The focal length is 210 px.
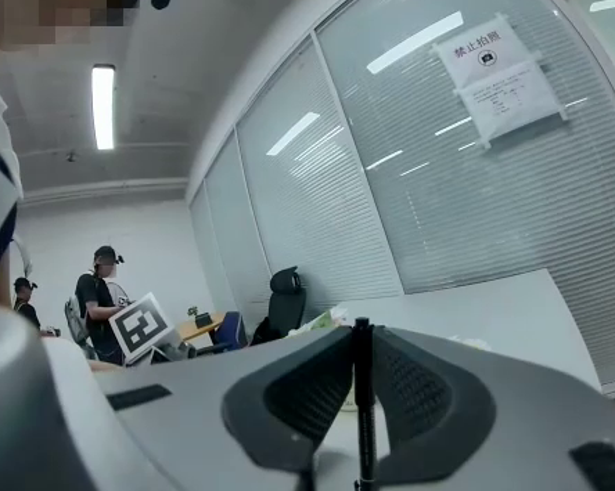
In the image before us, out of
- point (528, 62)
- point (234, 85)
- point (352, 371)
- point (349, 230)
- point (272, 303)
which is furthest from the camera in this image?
point (234, 85)

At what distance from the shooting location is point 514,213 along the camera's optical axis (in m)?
0.50

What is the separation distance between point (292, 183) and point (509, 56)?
4.201 feet

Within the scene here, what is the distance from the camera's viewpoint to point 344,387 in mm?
102

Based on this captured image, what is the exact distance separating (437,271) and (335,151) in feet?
2.54

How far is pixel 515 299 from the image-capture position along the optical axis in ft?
1.31

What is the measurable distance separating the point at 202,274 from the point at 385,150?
340.4 centimetres

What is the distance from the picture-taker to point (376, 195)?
2.988ft

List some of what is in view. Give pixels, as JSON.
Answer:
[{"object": "thin black pen", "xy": [363, 421]}]

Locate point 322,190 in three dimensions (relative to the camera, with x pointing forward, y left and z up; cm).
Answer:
(114.8, -7.5, 30.9)

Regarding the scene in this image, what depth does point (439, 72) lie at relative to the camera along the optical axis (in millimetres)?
556

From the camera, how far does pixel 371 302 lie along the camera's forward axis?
0.98 metres

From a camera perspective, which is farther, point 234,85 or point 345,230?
point 234,85

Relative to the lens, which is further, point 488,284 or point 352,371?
point 488,284

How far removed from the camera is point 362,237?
101.0 cm

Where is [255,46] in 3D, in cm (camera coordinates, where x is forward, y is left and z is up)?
(142.3, 56.9, 171.1)

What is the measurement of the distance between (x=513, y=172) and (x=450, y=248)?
0.38 m

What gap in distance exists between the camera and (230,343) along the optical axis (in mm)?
1472
